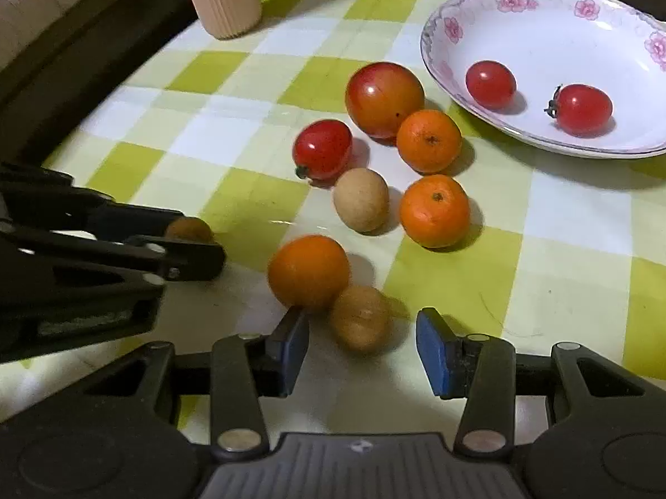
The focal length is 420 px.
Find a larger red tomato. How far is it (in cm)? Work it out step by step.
Position in the image: (383, 93)
Edges: (356, 124), (408, 69)
Size in the image = √((408 − 356)² + (124 − 69)²) = 76 px
Physical size ≈ 4.1 cm
Distance = focal length × physical size / size in the image = 420 × 4.1 / 76 = 22.7 cm
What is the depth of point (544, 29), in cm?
26.1
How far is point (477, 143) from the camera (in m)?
0.224
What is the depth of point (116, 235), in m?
0.176
